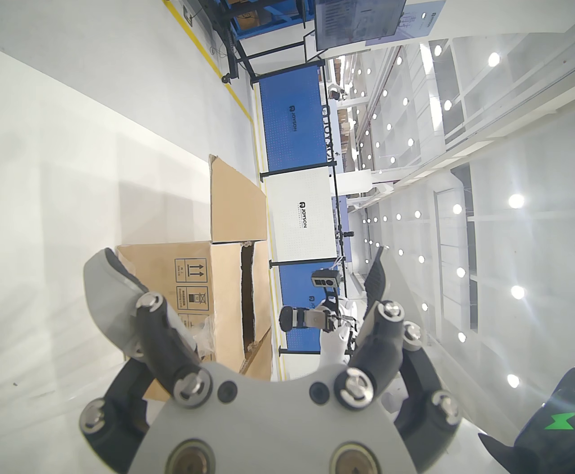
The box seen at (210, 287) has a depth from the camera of 0.9 ft.
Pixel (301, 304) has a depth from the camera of 11.1 ft.
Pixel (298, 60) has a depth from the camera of 9.9 ft.
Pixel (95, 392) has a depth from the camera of 0.8 ft.
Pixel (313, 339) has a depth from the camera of 11.1 ft.
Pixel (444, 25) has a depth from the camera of 6.9 ft.
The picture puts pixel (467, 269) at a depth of 14.2 ft.
